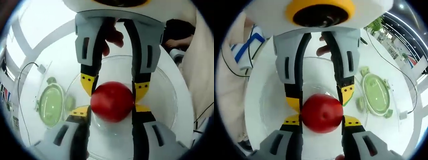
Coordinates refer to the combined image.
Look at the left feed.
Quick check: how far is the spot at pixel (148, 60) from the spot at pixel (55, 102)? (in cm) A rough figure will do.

About 25 centimeters.

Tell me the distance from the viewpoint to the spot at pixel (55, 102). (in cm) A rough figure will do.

Estimated at 16 centimeters.

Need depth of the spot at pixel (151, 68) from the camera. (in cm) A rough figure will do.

About 8 centimeters.

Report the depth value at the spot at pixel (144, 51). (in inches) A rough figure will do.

About 3 inches.

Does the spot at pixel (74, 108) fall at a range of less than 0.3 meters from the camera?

Yes

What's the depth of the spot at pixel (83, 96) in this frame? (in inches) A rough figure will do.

Depth: 6 inches.

